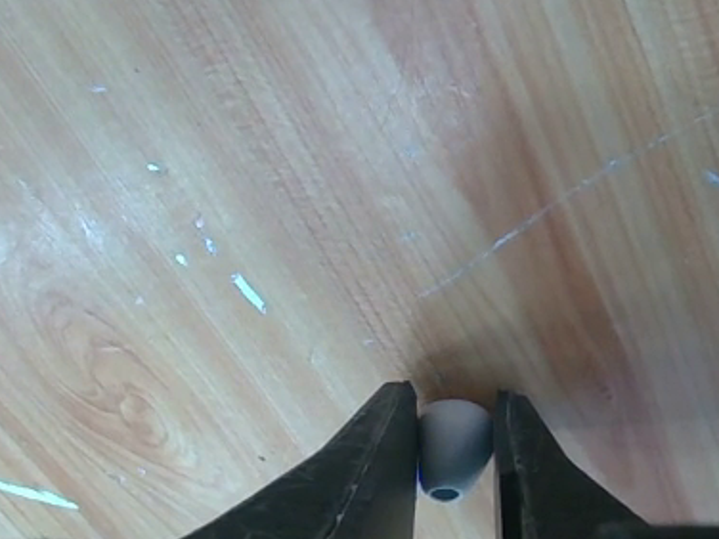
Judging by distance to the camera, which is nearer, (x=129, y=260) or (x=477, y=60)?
(x=477, y=60)

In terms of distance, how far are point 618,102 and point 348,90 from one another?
0.129 ft

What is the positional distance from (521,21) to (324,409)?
0.288ft

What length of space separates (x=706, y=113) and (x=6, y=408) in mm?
167

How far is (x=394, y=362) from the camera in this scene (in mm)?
151

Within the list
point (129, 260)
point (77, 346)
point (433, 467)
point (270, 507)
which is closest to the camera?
point (270, 507)

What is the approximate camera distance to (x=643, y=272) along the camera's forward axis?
0.122 metres

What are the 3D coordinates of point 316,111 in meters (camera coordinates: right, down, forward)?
(-0.006, -0.024, 0.127)

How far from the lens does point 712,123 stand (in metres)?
0.106

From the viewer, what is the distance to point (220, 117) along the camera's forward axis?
0.440 ft

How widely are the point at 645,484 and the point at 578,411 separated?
0.021 metres

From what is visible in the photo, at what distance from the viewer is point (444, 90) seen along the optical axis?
0.118 m

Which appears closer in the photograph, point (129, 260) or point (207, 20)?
point (207, 20)

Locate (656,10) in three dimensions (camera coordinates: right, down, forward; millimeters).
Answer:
(38, -33, 101)

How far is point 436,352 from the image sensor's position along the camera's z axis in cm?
14.6

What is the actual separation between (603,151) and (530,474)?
47 mm

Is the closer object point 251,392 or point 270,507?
point 270,507

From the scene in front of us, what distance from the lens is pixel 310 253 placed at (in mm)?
143

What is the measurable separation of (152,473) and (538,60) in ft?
0.445

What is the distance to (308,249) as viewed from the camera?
143 mm

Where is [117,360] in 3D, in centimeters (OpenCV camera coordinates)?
(-4.8, 1.9, 17.7)

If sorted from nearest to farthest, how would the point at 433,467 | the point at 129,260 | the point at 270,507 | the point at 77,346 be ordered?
the point at 270,507 → the point at 433,467 → the point at 129,260 → the point at 77,346

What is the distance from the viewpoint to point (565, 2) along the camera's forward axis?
10.5 centimetres
